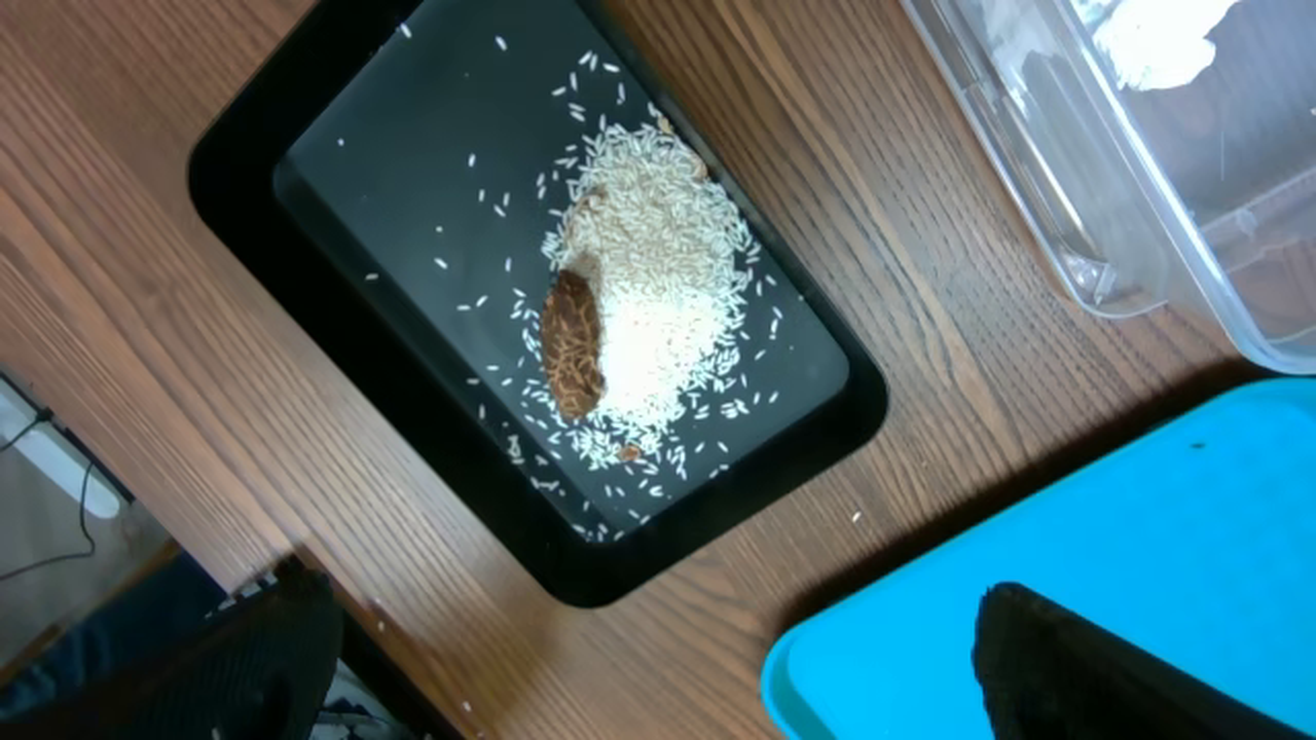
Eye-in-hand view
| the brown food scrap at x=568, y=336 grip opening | 25mm. |
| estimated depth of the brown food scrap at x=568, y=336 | 293mm. |
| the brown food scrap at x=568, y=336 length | 67mm. |
